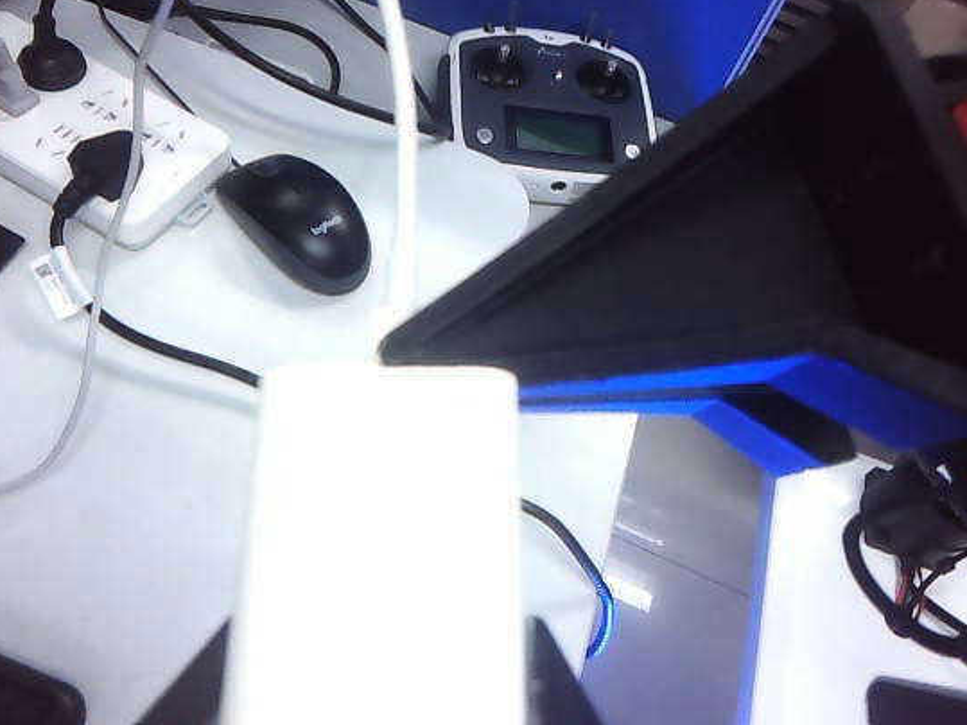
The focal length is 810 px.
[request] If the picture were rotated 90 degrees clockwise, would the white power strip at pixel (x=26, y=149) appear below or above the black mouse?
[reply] Above
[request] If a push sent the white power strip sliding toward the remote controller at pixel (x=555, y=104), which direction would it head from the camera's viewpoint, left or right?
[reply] Right
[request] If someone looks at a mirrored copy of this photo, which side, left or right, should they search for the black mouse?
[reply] Right
